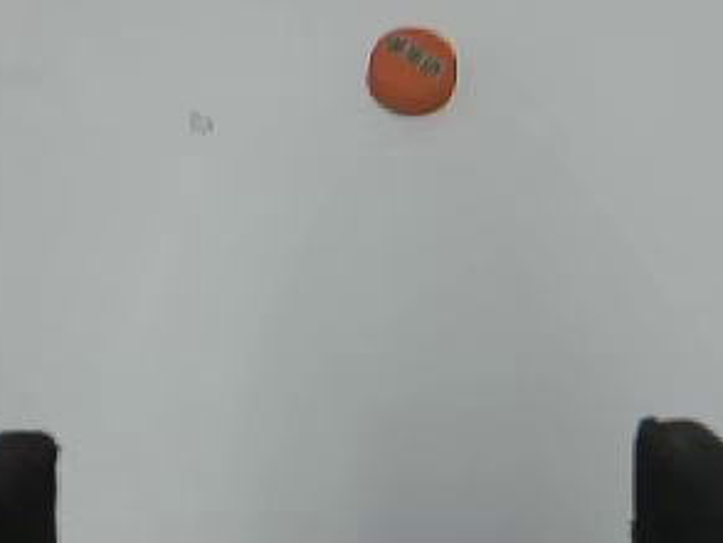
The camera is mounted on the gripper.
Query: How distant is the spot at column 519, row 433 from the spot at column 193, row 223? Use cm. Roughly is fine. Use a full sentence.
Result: The segment joining the spot at column 193, row 223 and the spot at column 519, row 433 has a length of 12 centimeters.
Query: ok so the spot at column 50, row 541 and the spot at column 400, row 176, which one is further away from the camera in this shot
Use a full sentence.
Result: From the camera's viewpoint, the farther of the spot at column 50, row 541 and the spot at column 400, row 176 is the spot at column 400, row 176.
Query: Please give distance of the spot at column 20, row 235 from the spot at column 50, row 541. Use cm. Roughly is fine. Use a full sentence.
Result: The spot at column 20, row 235 and the spot at column 50, row 541 sit about 27 centimeters from each other.
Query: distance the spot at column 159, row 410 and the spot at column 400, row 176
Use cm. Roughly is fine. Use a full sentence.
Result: The spot at column 159, row 410 and the spot at column 400, row 176 sit about 11 centimeters from each other.
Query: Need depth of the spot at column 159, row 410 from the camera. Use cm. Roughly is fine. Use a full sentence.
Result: The distance from the camera to the spot at column 159, row 410 is 35 centimeters.
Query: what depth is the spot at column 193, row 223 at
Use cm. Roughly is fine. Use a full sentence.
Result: The camera depth at the spot at column 193, row 223 is 38 centimeters.
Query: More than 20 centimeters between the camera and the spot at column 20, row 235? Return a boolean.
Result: True
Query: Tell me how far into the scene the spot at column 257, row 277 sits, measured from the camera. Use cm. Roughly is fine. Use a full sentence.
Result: The spot at column 257, row 277 lies at roughly 37 centimeters from the camera.
